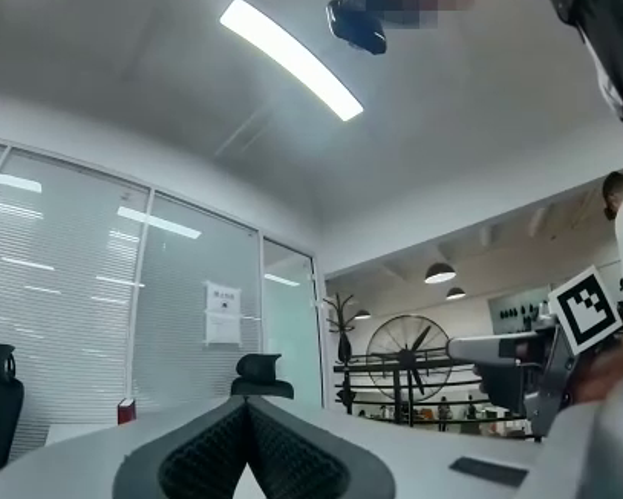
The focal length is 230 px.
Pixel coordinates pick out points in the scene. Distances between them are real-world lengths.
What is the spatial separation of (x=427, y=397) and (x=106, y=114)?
11.880 feet

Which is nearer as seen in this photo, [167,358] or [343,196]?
[167,358]

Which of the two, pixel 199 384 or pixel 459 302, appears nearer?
pixel 199 384

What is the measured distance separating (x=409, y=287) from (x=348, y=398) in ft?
11.739

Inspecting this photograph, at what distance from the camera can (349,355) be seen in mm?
2178

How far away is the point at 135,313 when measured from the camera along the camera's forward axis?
1.086 metres

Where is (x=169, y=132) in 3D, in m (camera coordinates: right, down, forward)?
(-1.230, -1.140, 1.788)

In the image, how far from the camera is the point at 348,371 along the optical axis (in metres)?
2.102

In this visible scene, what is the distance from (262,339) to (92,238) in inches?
59.55

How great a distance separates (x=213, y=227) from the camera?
1843mm

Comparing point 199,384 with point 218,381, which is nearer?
point 199,384

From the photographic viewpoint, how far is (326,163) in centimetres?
322.1

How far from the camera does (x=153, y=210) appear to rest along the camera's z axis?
4.719 feet

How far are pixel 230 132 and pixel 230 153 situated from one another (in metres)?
0.287

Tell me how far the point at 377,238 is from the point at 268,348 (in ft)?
5.686

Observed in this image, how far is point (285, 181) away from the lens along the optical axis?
9.946 feet

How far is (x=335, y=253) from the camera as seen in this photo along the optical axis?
299.6cm

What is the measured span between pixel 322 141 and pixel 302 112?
502 mm

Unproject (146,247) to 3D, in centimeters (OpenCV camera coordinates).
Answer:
(-109.4, -4.7, 129.9)

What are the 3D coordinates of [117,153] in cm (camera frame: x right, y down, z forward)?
(-139.2, -79.7, 131.3)

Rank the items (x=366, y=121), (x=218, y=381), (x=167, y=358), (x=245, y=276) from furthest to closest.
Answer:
(x=366, y=121), (x=245, y=276), (x=218, y=381), (x=167, y=358)

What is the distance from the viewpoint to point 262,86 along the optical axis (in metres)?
2.139

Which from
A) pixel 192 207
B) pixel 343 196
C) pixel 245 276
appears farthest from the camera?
pixel 343 196
